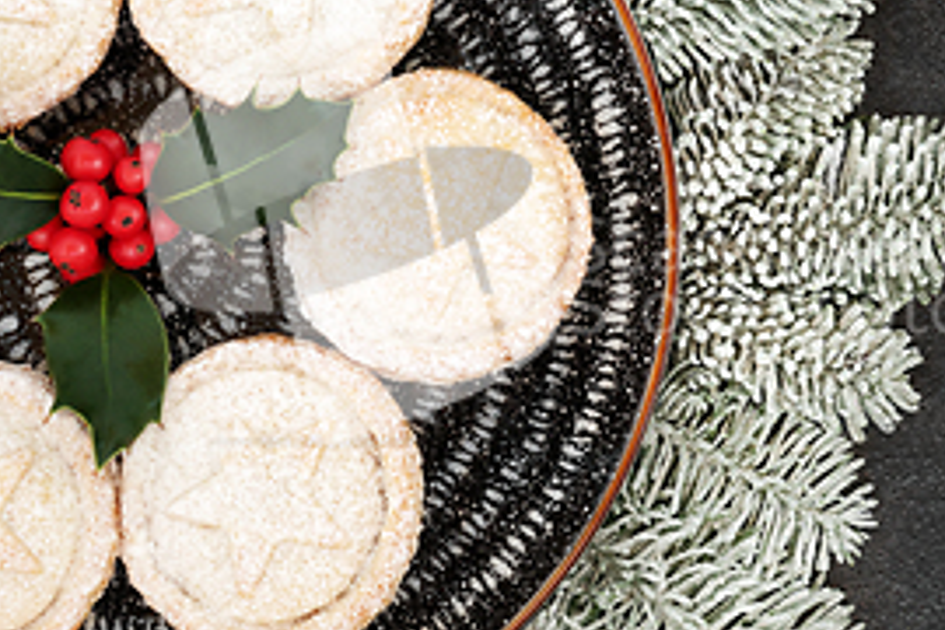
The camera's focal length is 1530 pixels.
the holly berry cluster located at (103, 208), width
[A] 6.8 centimeters
[B] 3.2 centimeters
-> B
What is the true 3D distance from the golden mince pie located at (271, 502) to the holly berry cluster located at (103, 208)?
[A] 0.9 centimeters
[B] 1.8 centimeters
[C] 3.8 centimeters
[D] 7.8 centimeters
-> D
